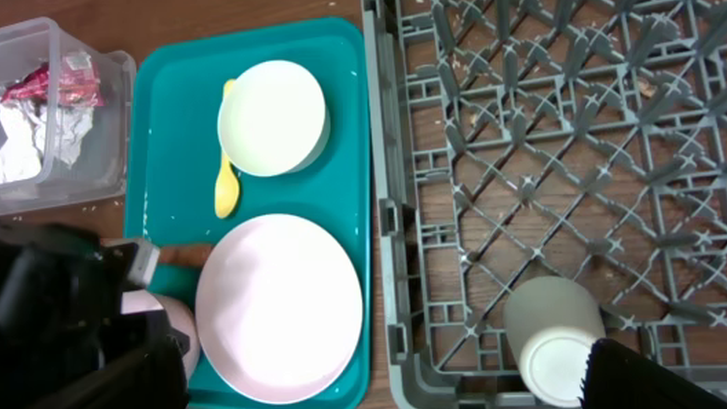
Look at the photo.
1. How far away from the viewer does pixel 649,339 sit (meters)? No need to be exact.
0.35
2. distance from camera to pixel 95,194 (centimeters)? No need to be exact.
57
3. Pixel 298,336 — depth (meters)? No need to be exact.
0.46
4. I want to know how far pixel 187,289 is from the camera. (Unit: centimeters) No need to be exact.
51
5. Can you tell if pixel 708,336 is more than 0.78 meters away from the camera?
Nope
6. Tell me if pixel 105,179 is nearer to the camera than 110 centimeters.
Yep
